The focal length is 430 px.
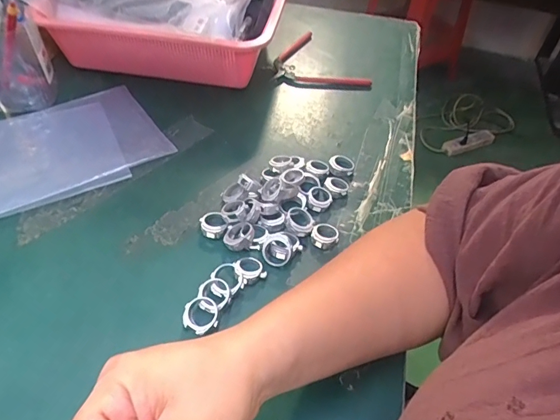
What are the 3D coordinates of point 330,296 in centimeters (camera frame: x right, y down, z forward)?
(3.3, 5.5, 27.6)

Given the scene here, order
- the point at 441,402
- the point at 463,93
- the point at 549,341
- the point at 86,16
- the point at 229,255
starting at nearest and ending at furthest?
the point at 549,341
the point at 441,402
the point at 229,255
the point at 86,16
the point at 463,93

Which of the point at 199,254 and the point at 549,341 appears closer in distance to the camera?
the point at 549,341

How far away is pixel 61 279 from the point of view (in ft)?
1.206

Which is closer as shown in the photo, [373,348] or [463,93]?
[373,348]

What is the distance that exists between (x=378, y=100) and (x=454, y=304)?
13.39 inches

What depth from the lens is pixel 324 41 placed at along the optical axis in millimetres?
644

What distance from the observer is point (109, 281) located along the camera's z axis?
0.370m

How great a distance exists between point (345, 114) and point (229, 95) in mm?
150

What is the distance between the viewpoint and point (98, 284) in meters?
0.367

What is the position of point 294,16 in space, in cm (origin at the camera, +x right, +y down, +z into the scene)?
(2.4, -31.3, 69.7)

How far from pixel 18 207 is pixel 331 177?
0.312m

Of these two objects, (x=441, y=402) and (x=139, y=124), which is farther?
(x=139, y=124)

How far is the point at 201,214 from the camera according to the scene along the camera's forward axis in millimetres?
423

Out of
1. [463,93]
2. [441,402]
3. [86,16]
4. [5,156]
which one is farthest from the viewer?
[463,93]

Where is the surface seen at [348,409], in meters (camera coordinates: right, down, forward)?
(0.050, 0.146, 0.315)

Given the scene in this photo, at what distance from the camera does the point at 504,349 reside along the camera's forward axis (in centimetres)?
21.4

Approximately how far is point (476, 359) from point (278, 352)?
104 mm

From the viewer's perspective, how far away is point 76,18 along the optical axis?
1.653 feet

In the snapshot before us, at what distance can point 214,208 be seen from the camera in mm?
429

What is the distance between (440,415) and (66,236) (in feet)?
1.124

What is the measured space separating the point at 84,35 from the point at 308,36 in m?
0.301

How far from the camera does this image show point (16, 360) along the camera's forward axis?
32.0cm
